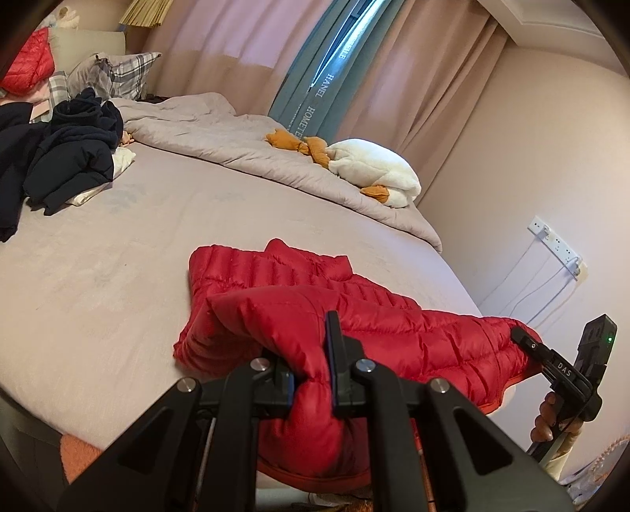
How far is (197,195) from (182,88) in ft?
3.787

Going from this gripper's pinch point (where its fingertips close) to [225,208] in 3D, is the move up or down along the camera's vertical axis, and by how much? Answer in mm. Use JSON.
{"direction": "up", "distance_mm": 156}

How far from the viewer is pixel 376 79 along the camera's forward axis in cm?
119.5

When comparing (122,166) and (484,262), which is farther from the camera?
(484,262)

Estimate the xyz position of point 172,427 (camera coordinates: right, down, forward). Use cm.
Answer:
(-4.1, 4.9, 4.7)

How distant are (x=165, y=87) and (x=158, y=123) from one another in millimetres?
776

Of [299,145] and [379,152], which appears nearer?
[379,152]

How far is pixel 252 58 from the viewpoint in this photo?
1061mm

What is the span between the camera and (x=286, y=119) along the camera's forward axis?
1356mm

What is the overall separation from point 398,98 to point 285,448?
1764mm

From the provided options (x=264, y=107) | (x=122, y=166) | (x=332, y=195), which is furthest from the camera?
(x=264, y=107)

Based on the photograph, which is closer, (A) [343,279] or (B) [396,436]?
(B) [396,436]

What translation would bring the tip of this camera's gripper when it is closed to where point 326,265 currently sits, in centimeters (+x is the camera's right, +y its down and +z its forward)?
(2.2, -1.9, 37.1)

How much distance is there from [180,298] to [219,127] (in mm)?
900

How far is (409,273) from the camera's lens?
2.432ft

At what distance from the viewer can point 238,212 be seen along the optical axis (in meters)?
0.581

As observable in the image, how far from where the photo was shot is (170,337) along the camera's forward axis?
0.877 ft

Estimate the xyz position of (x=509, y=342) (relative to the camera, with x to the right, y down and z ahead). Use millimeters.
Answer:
(235, 103, 209)

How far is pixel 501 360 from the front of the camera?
17.3 centimetres

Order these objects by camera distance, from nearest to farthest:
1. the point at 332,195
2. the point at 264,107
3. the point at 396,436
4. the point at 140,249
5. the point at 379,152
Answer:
1. the point at 396,436
2. the point at 140,249
3. the point at 332,195
4. the point at 379,152
5. the point at 264,107

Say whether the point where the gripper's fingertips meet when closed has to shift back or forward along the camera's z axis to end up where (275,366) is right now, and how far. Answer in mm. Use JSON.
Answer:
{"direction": "back", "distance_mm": 45}

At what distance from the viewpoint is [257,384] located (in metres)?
0.075

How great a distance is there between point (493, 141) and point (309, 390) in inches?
72.40

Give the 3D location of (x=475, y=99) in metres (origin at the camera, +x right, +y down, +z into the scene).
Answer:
(1.229, -1.224, 1.253)

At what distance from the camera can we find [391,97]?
129.0 centimetres

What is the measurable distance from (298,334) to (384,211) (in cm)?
97.9

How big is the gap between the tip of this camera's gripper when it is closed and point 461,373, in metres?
0.131
